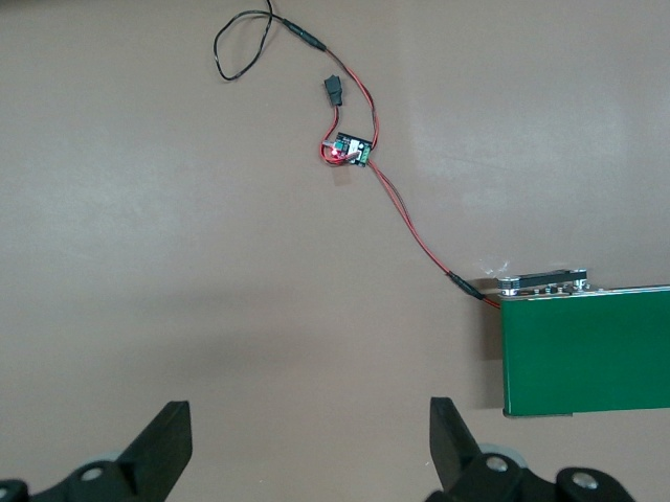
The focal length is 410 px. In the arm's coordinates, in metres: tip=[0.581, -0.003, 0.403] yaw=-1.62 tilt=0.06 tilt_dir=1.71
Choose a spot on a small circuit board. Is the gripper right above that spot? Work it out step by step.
Small circuit board: pixel (345, 145)
Where the gripper would land: (348, 270)
Error right in the picture ≈ 0.001 m
Error up in the picture ≈ 0.172 m
Picture right, in the arm's axes = (cos(yaw), sin(yaw)) = (cos(-1.62), sin(-1.62)) = (-0.049, -0.999)
Picture up, in the arm's axes = (-sin(yaw), cos(yaw)) = (0.999, -0.049)
Move = error right × picture right + error up × picture up = 0.001 × (-0.049, -0.999) + 0.172 × (0.999, -0.049) = (0.172, -0.009) m
Goal = tip + move = (0.581, -0.003) + (0.172, -0.009) = (0.753, -0.012) m
Length of the move = √(0.172² + (-0.009)²) = 0.172 m
Lined up (within 0.02 m)? 0.172 ≥ 0.02, so no
